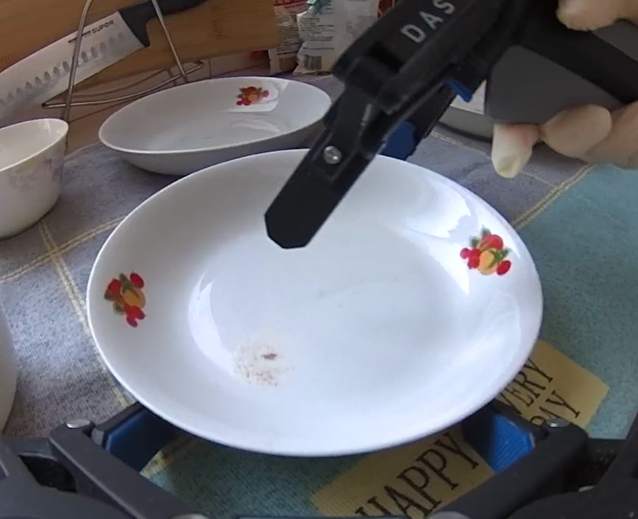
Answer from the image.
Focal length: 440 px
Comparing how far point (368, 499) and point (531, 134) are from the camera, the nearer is point (368, 499).
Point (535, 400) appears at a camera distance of 5.9 inches.
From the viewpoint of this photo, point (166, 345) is 6.3 inches away.
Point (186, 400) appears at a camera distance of 5.1 inches.
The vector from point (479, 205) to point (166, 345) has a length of 6.0 inches.
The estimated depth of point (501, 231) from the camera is 7.2 inches.
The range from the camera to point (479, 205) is 7.8 inches.
